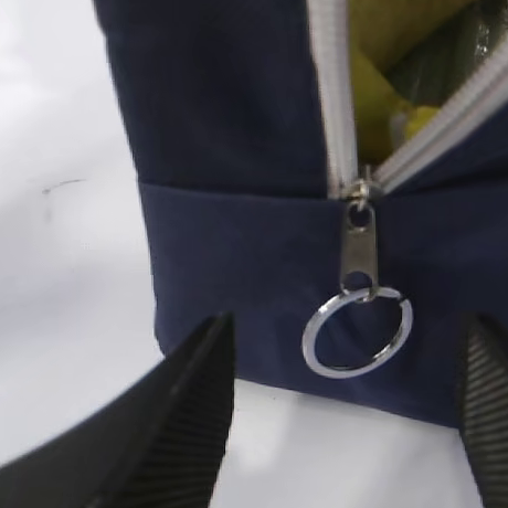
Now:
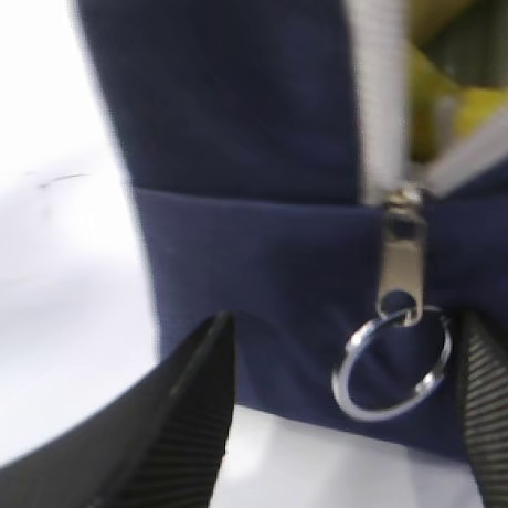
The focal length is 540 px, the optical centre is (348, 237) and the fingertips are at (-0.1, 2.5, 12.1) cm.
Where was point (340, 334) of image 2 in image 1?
[312, 304]
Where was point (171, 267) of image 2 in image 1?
[172, 251]
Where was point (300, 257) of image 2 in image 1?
[279, 240]
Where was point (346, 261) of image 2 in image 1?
[316, 243]
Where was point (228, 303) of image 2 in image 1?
[219, 283]
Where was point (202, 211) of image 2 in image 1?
[198, 200]
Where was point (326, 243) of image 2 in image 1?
[299, 228]
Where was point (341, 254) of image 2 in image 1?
[312, 237]
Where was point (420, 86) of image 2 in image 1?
[381, 103]
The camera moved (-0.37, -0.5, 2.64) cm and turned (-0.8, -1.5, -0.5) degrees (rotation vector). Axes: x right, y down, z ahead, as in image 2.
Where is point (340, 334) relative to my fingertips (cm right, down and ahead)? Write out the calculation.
Match in image 1: (312, 304)
Lens distortion: small
With the camera's turn undone = (312, 304) rotated by (0.8, 1.5, 0.5) degrees = (326, 296)
Disparity in y = 296 - 334 = -38 px
Pixels from centre = 296 - 237 = 59 px
Depth = (focal length * move down - pixels from centre * move ahead) / disparity = (540 * (-0.5) - 59 * 2.64) / (-38) = (-270 - 155.76) / (-38) = -425.76 / (-38) = 11.2 cm
Right of the camera = (x - centre x) * depth / focal length = (340 - 348) * 11.2 / 540 = -0.2 cm
Down from the camera = (y - centre y) * depth / focal length = (334 - 237) * 11.2 / 540 = 2.0 cm
From the fingertips = (right, down, depth) - fingertips = (-0.2, 2.0, 11.2) - (-0.1, 2.5, 12.1) = (-0.1, -0.5, -0.9) cm
Between the fingers? yes
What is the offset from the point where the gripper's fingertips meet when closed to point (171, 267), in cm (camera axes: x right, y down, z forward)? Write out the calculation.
Match in image 1: (172, 251)
Lens distortion: small
With the camera's turn undone = (172, 251) rotated by (0.8, 1.5, 0.5) degrees = (187, 242)
Disparity in y = 242 - 267 = -25 px
Pixels from centre = 242 - 237 = 5 px
Depth = (focal length * move down - pixels from centre * move ahead) / disparity = (540 * (-0.5) - 5 * 2.64) / (-25) = (-270 - 13.2) / (-25) = -283.2 / (-25) = 11.3 cm
Right of the camera = (x - centre x) * depth / focal length = (171 - 348) * 11.3 / 540 = -3.7 cm
Down from the camera = (y - centre y) * depth / focal length = (267 - 237) * 11.3 / 540 = 0.6 cm
From the fingertips = (right, down, depth) - fingertips = (-3.7, 0.6, 11.3) - (-0.1, 2.5, 12.1) = (-3.6, -1.9, -0.8) cm
Between the fingers? no
